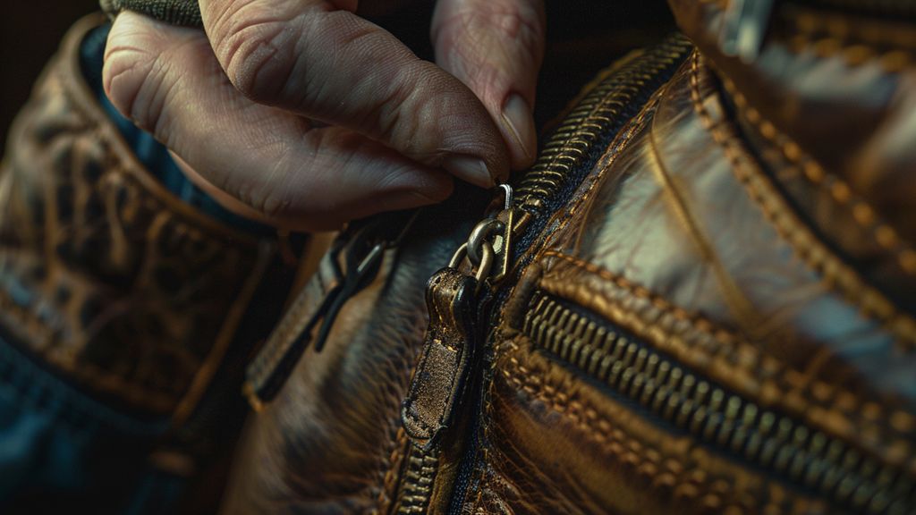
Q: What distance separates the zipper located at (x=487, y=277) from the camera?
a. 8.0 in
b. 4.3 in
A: a. 8.0 in
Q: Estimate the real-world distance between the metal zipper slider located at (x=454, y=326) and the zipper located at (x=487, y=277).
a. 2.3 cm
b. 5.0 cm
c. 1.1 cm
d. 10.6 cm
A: c. 1.1 cm
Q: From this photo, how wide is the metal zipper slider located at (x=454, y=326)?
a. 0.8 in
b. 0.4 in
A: b. 0.4 in
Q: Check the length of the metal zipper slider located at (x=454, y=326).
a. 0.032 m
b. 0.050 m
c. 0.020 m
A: b. 0.050 m
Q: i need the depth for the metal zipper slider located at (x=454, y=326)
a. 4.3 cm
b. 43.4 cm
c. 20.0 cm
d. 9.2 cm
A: c. 20.0 cm
